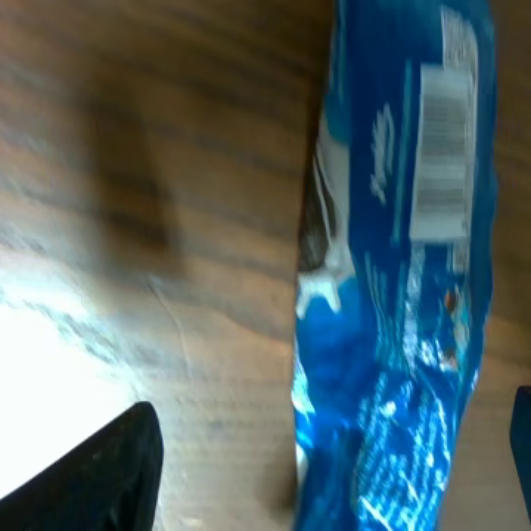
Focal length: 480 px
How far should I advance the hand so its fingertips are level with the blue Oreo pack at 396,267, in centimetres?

About 3 centimetres.

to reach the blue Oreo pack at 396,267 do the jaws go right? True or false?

True.

